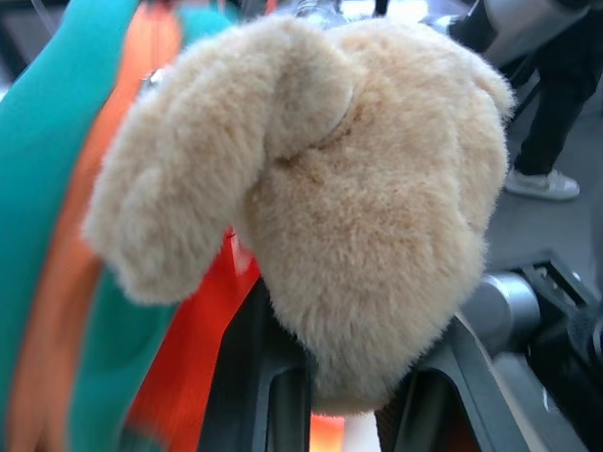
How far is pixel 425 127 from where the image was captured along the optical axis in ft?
0.215

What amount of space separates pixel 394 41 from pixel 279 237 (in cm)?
4.4

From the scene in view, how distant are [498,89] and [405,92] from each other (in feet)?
0.081

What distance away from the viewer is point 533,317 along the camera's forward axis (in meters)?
0.351

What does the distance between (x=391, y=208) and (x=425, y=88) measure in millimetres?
25

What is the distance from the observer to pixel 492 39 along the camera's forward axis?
31.5 cm

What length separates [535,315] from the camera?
352mm

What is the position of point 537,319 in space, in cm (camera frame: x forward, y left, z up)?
(35.2, -22.0, -8.7)

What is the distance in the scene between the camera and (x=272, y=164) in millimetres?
61

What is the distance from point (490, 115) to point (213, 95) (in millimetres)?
53

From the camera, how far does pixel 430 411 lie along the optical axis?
6.3cm

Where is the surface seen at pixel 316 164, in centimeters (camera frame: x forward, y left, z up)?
(6.1, -0.2, 1.0)

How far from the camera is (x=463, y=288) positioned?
0.063 metres

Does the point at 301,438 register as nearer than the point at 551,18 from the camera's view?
Yes

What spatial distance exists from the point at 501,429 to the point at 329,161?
47mm

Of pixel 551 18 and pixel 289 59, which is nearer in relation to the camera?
pixel 289 59

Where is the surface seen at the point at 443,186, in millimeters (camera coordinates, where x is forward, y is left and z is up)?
(64, -24, 7)

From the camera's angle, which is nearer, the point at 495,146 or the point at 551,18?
the point at 495,146

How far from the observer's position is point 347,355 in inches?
2.38

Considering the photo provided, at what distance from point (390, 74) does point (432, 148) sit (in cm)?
1.5

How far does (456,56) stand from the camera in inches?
2.98
